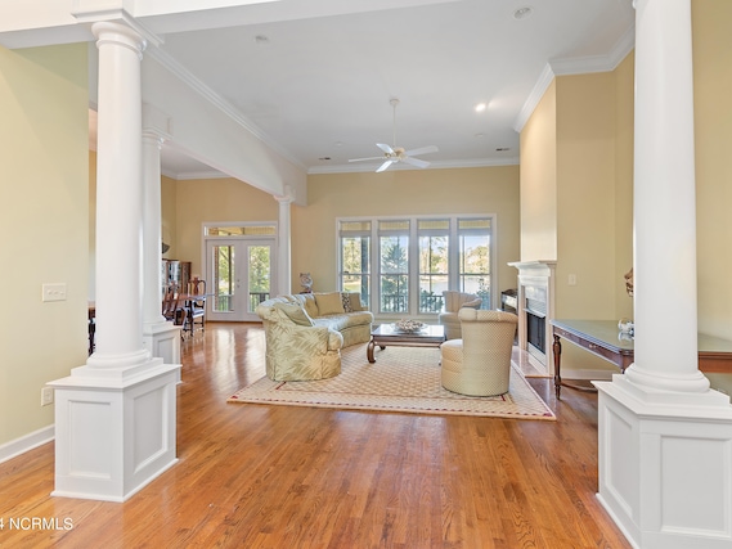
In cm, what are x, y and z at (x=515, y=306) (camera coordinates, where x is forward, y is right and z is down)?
(654, 259, 56)

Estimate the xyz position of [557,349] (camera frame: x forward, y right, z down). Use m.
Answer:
(3.83, 1.96, 0.76)

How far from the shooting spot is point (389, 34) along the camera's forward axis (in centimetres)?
371

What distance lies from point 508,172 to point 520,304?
335 centimetres

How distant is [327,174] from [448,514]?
7.67 metres

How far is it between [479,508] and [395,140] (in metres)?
5.88

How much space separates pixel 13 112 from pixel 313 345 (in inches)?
124

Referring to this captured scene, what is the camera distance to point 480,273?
812 cm

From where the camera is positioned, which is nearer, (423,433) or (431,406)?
(423,433)

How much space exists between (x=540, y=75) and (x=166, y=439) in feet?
17.3

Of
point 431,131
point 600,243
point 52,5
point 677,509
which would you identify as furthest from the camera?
point 431,131

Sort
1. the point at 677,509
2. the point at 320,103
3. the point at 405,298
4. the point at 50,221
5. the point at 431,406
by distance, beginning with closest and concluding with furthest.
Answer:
1. the point at 677,509
2. the point at 50,221
3. the point at 431,406
4. the point at 320,103
5. the point at 405,298

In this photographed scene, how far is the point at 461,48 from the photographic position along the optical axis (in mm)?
3940

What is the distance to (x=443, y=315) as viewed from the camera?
20.7ft

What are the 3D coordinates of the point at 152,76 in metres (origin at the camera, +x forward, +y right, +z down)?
(3.88, -2.18, -2.02)

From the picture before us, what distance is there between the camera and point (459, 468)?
241cm

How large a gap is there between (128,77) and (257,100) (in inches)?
125

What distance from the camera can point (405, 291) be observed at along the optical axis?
27.7ft

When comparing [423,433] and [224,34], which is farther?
[224,34]

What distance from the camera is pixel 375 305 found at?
8.57 m

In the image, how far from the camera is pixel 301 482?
2.26 metres

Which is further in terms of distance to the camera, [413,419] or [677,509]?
[413,419]

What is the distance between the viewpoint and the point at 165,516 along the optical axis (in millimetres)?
1960
